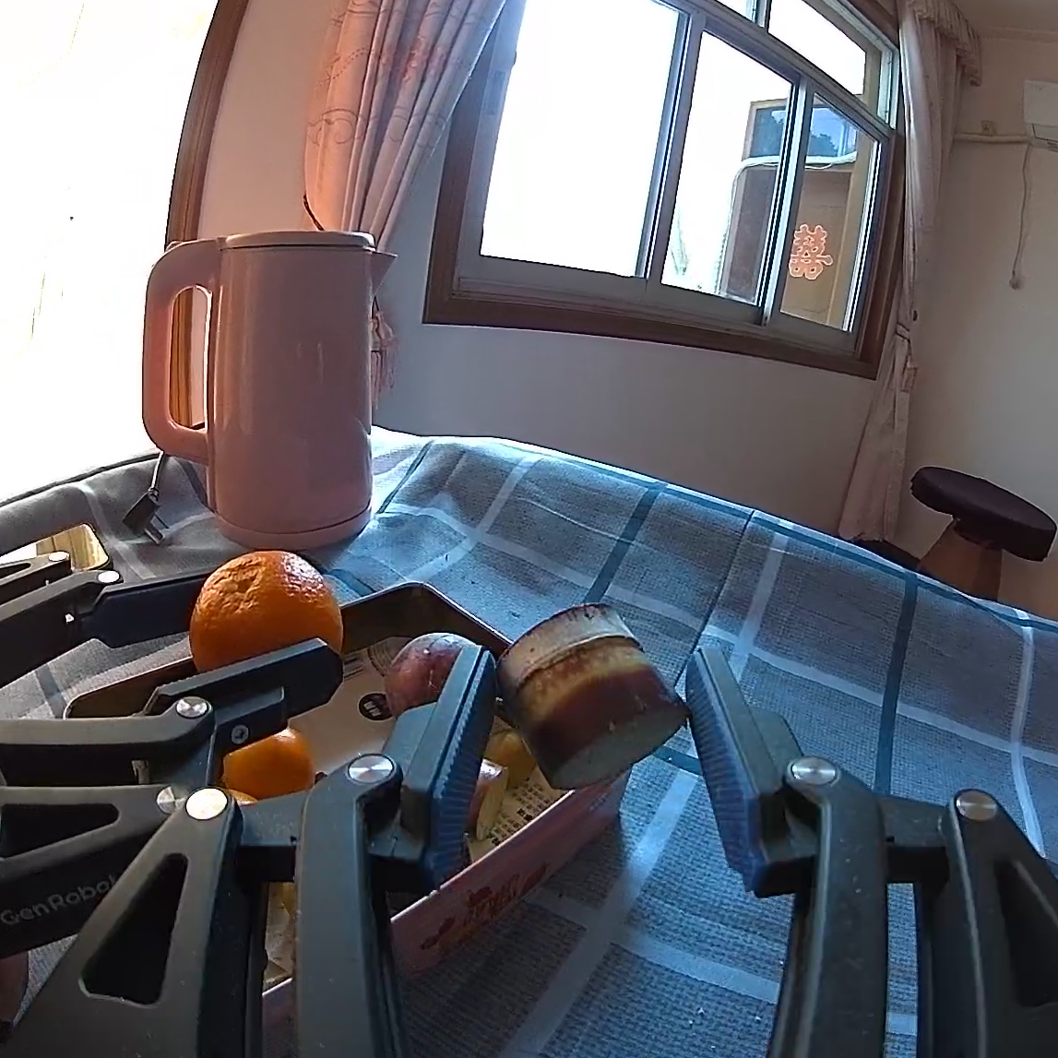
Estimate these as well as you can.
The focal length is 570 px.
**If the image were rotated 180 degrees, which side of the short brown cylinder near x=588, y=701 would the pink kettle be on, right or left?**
Right.

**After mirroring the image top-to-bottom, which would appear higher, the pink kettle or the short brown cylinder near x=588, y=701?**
The short brown cylinder.

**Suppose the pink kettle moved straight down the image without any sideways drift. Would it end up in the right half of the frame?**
No.

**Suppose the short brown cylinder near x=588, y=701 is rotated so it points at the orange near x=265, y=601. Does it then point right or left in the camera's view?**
Left.

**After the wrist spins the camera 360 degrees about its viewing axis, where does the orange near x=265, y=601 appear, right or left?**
Left.

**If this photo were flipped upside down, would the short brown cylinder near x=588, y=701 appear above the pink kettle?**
Yes.

